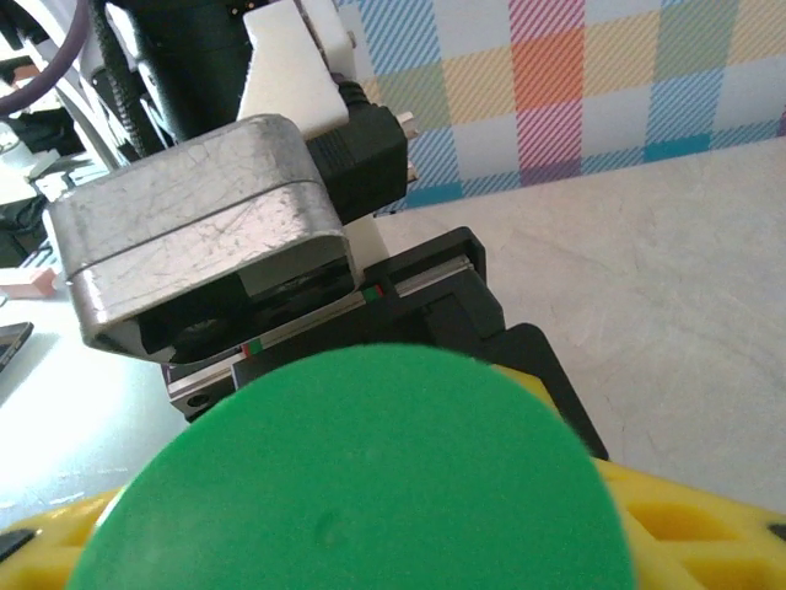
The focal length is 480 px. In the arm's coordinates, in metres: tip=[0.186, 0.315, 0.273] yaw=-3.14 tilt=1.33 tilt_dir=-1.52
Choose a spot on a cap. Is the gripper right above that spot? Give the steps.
Cap: at (356, 479)
Spot straight below the gripper: below the image
Error right in the image ~ 0.004 m
Error up in the image ~ -0.024 m (measured parallel to the ground, though from here the point appears above the landing spot)
Image right, in the arm's axes = (cos(yaw), sin(yaw)) = (cos(-3.14), sin(-3.14)) = (-1.000, -0.002)
Image up, in the arm's axes = (-sin(yaw), cos(yaw)) = (0.002, -1.000)
Move = error right * image right + error up * image up = 0.004 * (-1.000, -0.002) + (-0.024) * (0.002, -1.000) = (-0.004, 0.024) m
Target = tip + move = (0.186, 0.315) + (-0.004, 0.024) = (0.182, 0.339) m
Distance to move = sqrt((-0.004)**2 + 0.024**2) = 0.024 m
Lined up (within 0.02 m)? 0.024 >= 0.02, so no
